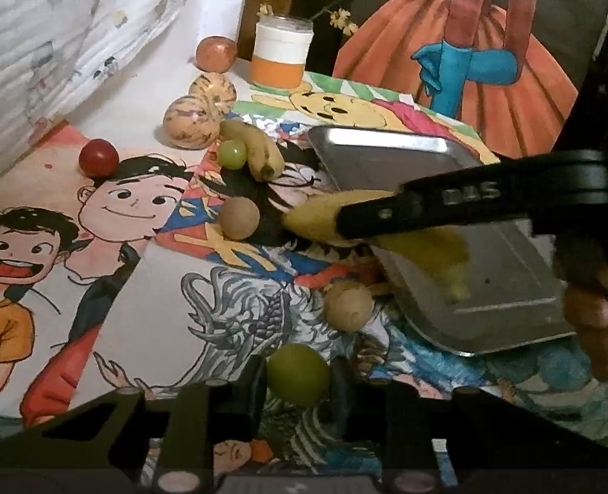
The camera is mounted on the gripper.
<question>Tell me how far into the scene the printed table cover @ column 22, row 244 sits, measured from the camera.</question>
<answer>Around 8.1 inches.</answer>
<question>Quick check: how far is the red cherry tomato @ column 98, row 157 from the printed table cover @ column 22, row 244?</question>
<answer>Close to 3.7 inches.</answer>
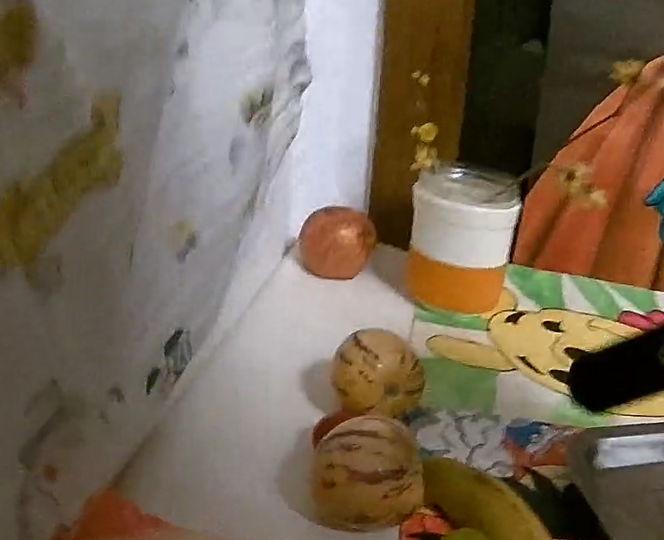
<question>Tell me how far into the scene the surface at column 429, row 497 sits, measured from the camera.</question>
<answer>Around 11.1 inches.</answer>
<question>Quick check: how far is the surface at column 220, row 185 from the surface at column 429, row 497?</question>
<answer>Close to 6.9 inches.</answer>
